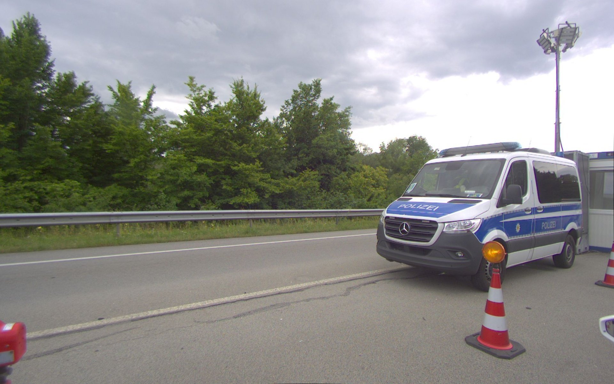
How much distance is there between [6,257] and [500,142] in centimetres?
984

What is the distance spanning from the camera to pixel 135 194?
16.2m

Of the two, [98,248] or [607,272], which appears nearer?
[607,272]

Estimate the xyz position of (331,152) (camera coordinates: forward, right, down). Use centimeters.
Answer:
(2313, 164, -293)

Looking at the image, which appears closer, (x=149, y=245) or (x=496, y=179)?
(x=496, y=179)

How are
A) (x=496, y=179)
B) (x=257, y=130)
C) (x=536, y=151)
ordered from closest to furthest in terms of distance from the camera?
(x=496, y=179) → (x=536, y=151) → (x=257, y=130)

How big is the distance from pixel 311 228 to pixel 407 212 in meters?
6.78

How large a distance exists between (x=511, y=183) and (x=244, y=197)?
432 inches

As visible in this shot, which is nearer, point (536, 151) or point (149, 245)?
point (536, 151)

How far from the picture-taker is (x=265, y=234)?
10247 millimetres

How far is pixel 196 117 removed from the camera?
16243mm

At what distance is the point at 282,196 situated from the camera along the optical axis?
1685 cm

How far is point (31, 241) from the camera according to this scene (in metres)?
7.57

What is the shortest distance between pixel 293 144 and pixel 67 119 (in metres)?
12.2

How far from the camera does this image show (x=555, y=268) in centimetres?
646

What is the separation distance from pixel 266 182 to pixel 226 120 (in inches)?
152

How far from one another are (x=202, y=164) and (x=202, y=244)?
8385 mm

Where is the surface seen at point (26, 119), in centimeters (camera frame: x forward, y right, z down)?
(1392, -1250, -318)

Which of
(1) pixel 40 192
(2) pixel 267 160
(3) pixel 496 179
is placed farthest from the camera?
(2) pixel 267 160

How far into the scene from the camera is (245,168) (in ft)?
47.8

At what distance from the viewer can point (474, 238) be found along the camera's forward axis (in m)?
4.75

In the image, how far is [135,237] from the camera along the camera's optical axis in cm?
864

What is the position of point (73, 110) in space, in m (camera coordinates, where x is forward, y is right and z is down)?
(14.78, -11.08, -3.78)
